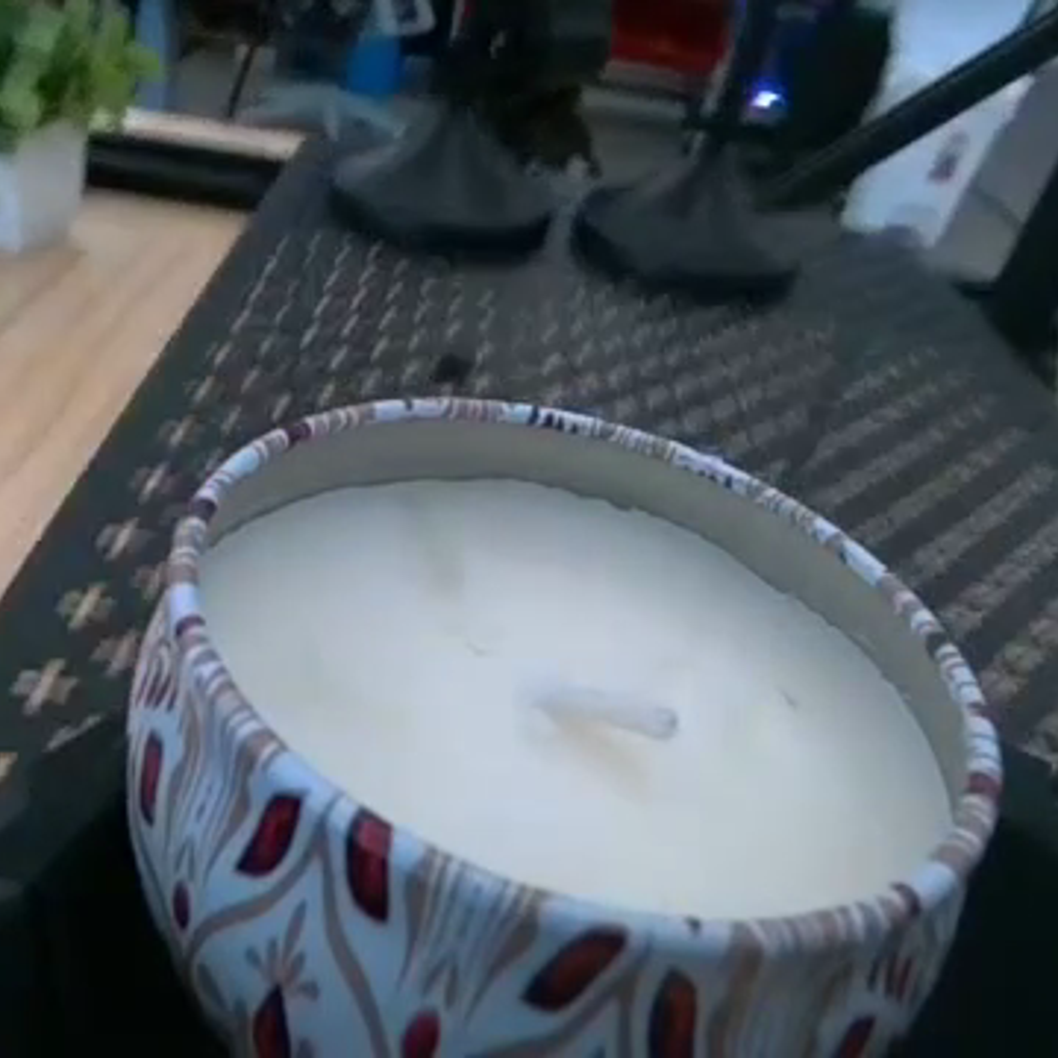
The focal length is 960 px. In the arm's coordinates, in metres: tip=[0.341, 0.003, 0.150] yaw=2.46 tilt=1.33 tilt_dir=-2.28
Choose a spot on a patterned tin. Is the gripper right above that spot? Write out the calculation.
Patterned tin: pixel (565, 733)
Where the gripper would land: (513, 704)
Gap right in the image ≈ 0.000 m
Gap up in the image ≈ -0.023 m
Image right, in the arm's axes = (cos(yaw), sin(yaw)) = (cos(2.46), sin(2.46)) = (-0.777, 0.630)
Image up, in the arm's axes = (-sin(yaw), cos(yaw)) = (-0.630, -0.777)
Move = gap right × image right + gap up × image up = 0.000 × (-0.777, 0.630) + (-0.023) × (-0.630, -0.777) = (0.014, 0.018) m
Goal = tip + move = (0.341, 0.003) + (0.014, 0.018) = (0.355, 0.021) m
Distance to move = √(0.014² + 0.018²) = 0.023 m
Lined up (within 0.02 m)? 0.023 ≥ 0.02, so no
